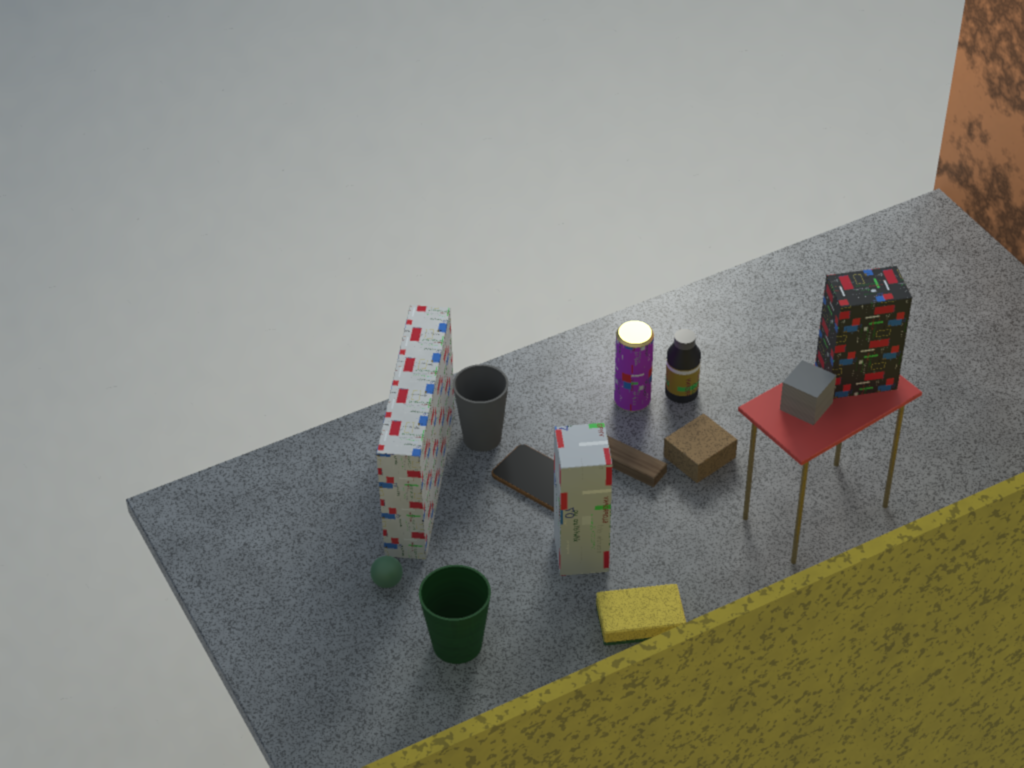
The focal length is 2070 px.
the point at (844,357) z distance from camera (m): 2.63
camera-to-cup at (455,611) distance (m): 2.68
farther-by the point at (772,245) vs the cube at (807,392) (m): 1.96
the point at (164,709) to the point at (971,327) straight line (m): 1.58
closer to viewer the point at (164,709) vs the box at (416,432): box at (416,432)
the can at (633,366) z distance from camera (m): 2.90
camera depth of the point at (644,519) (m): 2.82
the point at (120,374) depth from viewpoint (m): 4.31
